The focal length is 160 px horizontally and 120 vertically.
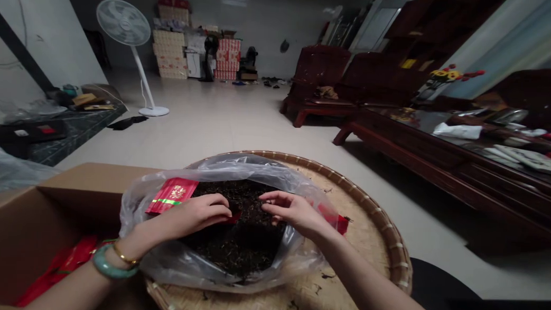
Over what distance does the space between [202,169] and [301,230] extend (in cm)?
27.2

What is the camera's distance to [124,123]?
1.44m

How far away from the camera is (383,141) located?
58.12 inches

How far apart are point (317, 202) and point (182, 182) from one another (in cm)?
36.2

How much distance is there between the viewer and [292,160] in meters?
0.76

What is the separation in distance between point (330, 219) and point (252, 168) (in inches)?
10.17

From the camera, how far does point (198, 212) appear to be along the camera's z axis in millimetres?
240

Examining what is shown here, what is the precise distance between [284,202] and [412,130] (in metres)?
1.51

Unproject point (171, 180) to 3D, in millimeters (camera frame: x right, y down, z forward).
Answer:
(-277, 92, 397)

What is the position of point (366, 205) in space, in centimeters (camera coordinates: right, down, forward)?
(28.4, 21.6, 60.8)

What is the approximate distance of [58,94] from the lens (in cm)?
117.3

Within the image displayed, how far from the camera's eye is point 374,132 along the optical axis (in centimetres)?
157.0

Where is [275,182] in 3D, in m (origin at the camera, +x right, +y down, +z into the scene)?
(-0.004, 0.095, 0.450)

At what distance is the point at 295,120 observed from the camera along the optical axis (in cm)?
217.3

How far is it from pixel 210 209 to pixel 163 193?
0.20 metres

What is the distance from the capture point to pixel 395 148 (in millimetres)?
1434

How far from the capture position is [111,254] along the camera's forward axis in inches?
7.48

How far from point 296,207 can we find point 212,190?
0.23m
